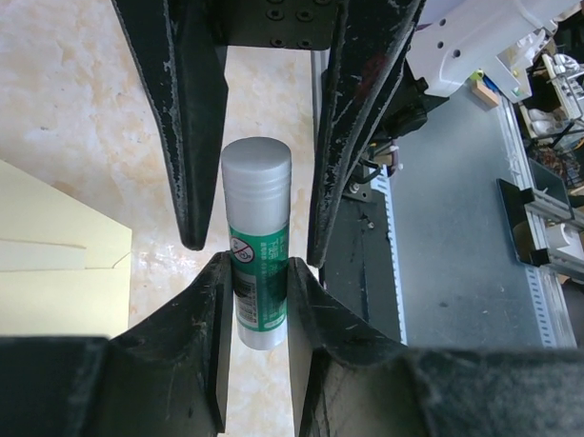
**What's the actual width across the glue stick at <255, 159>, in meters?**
0.018

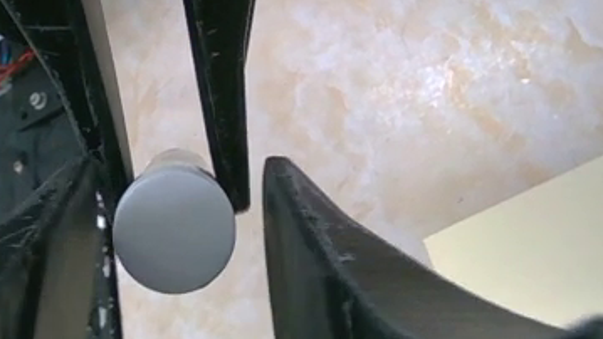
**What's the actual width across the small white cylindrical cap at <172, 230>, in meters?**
0.020

